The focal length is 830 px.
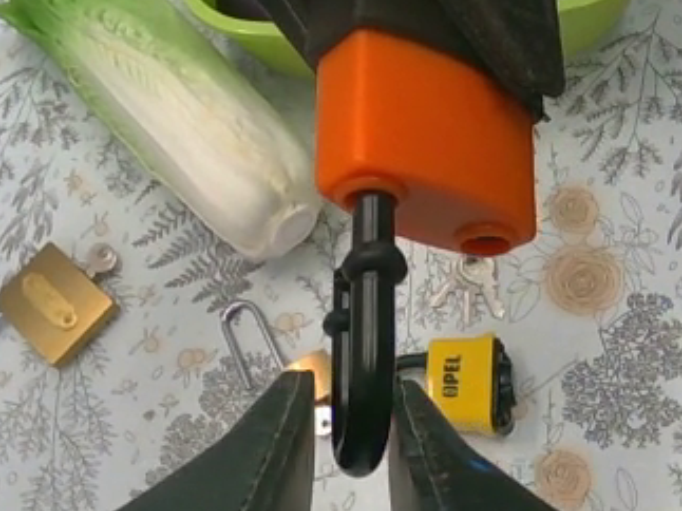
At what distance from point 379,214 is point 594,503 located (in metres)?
0.312

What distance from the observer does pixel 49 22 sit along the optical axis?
19.91 inches

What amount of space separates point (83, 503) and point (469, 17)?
0.390 m

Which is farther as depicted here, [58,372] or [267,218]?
[58,372]

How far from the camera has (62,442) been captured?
18.28 inches

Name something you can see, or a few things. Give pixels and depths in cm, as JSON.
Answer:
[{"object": "brass padlock", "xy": [53, 303], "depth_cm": 48.3}, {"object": "yellow padlock", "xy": [463, 383], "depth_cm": 40.0}, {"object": "Chinese cabbage", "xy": [153, 98], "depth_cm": 45.5}]

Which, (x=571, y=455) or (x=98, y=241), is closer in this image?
(x=571, y=455)

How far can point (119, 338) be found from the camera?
0.483m

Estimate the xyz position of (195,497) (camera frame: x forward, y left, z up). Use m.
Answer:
(0.089, 0.016, -0.026)

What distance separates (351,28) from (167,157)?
1.077 feet

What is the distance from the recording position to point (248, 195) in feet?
1.403

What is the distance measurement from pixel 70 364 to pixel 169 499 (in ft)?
1.380

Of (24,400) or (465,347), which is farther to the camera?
(24,400)

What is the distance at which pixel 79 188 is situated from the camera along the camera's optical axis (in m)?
0.533

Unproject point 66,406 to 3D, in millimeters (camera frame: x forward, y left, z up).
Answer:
(473, 157, -87)

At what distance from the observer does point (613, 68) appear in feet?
1.591

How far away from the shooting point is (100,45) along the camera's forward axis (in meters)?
0.477

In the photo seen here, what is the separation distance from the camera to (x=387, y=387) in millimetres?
127
